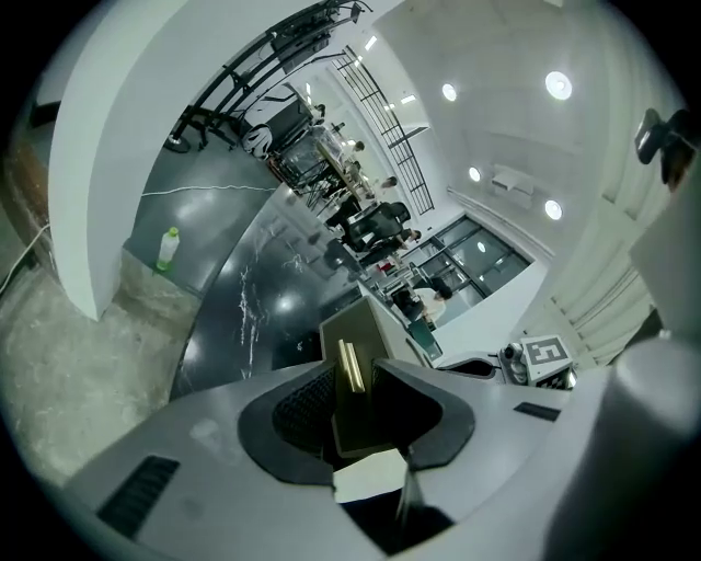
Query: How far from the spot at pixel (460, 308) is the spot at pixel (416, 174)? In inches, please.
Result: 213.2 in
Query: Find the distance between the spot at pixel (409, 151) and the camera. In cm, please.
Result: 526.5 cm
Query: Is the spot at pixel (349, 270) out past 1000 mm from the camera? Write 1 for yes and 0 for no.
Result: 0
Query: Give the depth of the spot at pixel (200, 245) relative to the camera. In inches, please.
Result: 26.0 in
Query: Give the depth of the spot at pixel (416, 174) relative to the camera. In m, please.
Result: 5.888 m
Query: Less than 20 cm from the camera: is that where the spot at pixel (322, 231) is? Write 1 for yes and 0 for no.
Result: 0
